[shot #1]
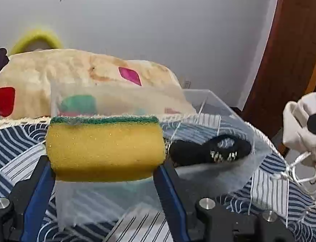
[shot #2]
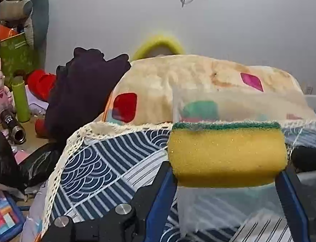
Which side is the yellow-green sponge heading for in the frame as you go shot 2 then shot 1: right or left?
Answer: Left.
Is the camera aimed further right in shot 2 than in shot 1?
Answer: No.
